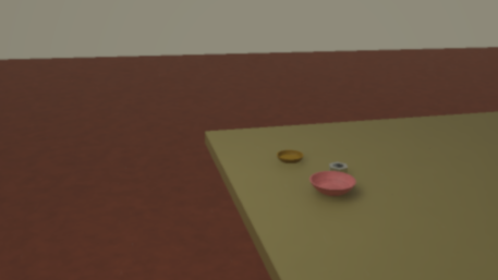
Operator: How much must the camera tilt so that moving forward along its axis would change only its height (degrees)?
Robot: Roughly 71°
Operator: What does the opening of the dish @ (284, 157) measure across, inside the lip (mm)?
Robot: Roughly 50 millimetres
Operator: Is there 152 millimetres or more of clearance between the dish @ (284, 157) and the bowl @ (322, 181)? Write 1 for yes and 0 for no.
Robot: 0
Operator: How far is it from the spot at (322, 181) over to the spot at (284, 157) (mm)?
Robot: Roughly 142 millimetres
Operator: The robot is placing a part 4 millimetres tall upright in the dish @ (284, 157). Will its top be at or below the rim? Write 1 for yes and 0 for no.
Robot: 1
